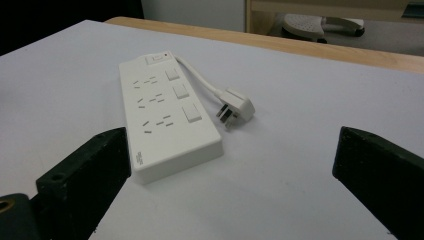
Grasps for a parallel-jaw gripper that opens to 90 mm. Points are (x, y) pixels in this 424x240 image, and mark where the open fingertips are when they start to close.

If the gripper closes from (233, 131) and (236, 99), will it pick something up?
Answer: Yes

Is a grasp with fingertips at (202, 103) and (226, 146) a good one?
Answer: No

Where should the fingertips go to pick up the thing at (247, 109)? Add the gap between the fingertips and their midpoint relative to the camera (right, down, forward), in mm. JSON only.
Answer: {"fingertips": [[218, 97], [249, 136]], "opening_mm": 75, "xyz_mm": [24, -6, 250]}

